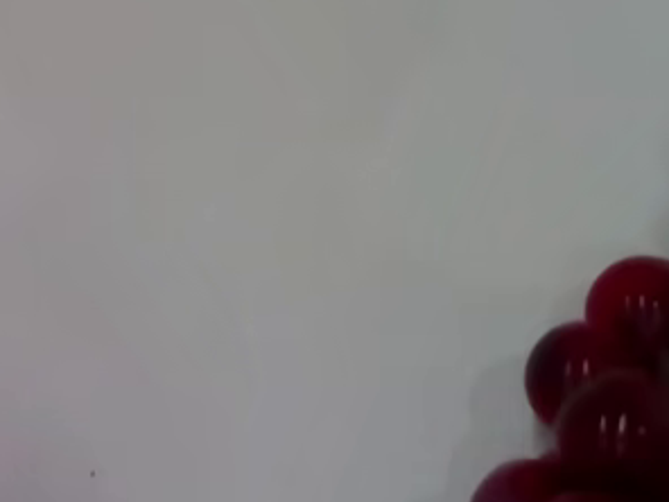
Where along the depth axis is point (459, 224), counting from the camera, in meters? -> 0.280 meters
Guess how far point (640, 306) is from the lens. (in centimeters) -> 24.4 centimeters
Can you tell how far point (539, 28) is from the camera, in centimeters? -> 30.0 centimeters
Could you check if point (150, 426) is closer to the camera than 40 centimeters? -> Yes
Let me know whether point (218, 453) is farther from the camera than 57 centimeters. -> No
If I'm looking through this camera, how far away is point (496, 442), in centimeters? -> 25.8 centimeters
